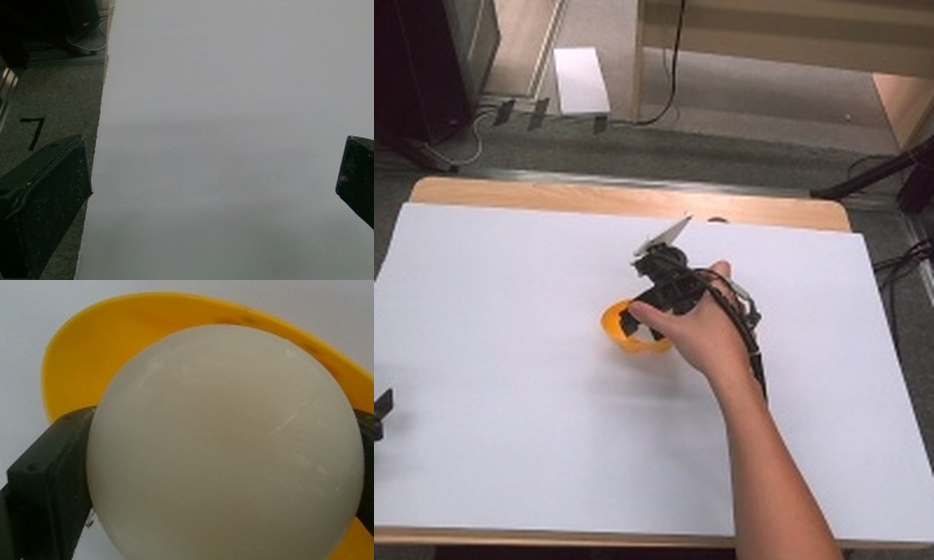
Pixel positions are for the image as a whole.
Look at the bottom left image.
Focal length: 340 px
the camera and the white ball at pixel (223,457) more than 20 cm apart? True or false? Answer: False
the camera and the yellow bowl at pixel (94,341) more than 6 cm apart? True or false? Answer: True
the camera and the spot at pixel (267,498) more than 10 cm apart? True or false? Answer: False
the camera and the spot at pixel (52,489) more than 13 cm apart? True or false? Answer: False
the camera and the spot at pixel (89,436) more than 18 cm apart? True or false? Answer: False
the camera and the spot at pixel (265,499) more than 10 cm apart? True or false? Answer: False
